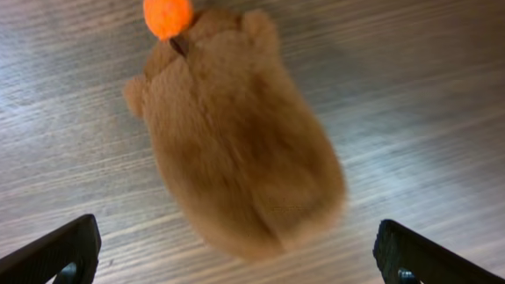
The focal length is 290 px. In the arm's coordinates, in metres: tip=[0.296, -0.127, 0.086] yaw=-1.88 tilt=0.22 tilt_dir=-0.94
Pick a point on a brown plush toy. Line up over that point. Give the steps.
Brown plush toy: pixel (248, 163)
Spot straight below the gripper: (239, 218)
Gap right in the image: about 0.003 m
Gap up in the image: about 0.020 m
Image right, in the arm's axes = (cos(yaw), sin(yaw)) = (cos(-1.88), sin(-1.88)) = (-0.304, -0.953)
Image up, in the arm's axes = (-sin(yaw), cos(yaw)) = (0.953, -0.304)
Move = gap right * image right + gap up * image up = 0.003 * (-0.304, -0.953) + 0.020 * (0.953, -0.304) = (0.018, -0.009) m
Target = tip + move = (0.296, -0.127) + (0.018, -0.009) = (0.314, -0.136) m
Distance to move = sqrt(0.018^2 + (-0.009)^2) = 0.02012 m
Lined up already (within 0.02 m)? 0.02012 >= 0.02, so no
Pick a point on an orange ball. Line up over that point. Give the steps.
Orange ball: pixel (168, 6)
Spot straight below the gripper: (239, 218)
Gap right in the image: about -0.026 m
Gap up in the image: about 0.075 m
Image right, in the arm's axes = (cos(yaw), sin(yaw)) = (cos(-1.88), sin(-1.88)) = (-0.304, -0.953)
Image up, in the arm's axes = (-sin(yaw), cos(yaw)) = (0.953, -0.304)
Move = gap right * image right + gap up * image up = -0.026 * (-0.304, -0.953) + 0.075 * (0.953, -0.304) = (0.079, 0.002) m
Target = tip + move = (0.296, -0.127) + (0.079, 0.002) = (0.375, -0.125) m
Distance to move = sqrt(0.079^2 + 0.002^2) = 0.079 m
Lined up already (within 0.02 m)? 0.079 >= 0.02, so no
